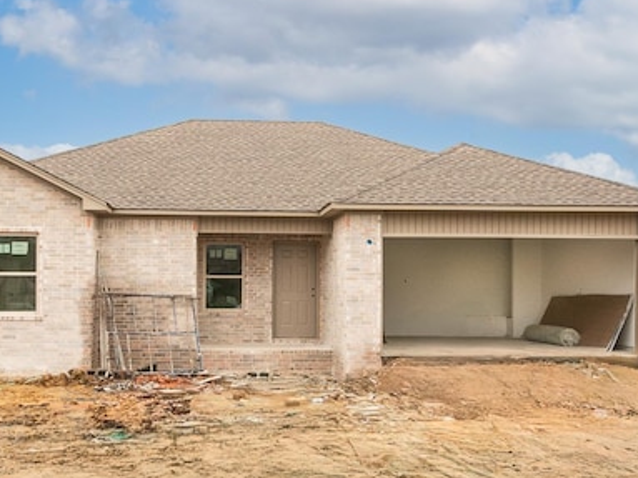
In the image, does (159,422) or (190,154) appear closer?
(159,422)

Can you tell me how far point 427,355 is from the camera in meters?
15.4

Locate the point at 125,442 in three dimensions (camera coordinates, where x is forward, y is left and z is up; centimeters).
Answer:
(1002, 236, -249)

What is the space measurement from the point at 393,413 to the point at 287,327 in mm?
5793

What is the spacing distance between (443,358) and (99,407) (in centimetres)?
629

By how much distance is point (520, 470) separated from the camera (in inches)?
356

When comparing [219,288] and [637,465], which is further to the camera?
[219,288]

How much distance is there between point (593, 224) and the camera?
50.7 feet

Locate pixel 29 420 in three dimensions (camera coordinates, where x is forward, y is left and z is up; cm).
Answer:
(1139, 405, -254)

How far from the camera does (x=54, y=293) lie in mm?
15207

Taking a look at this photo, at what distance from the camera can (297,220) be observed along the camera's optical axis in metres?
16.8

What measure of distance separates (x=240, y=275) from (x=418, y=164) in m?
4.56

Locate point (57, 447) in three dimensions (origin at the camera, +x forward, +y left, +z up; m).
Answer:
(9.73, 3.12, -2.48)

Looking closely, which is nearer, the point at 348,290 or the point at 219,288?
the point at 348,290

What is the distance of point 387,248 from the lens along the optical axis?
20.1 m

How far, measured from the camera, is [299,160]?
19.8 meters

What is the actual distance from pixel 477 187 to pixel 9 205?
8.78m

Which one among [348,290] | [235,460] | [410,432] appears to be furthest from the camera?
[348,290]

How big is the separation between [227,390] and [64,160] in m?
7.69

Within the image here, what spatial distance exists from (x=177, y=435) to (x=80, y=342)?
17.9ft

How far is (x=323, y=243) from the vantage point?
57.9 ft

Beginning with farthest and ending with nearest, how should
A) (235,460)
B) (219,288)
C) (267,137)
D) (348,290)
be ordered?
(267,137) > (219,288) > (348,290) > (235,460)

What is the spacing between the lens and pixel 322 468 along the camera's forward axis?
8.82m
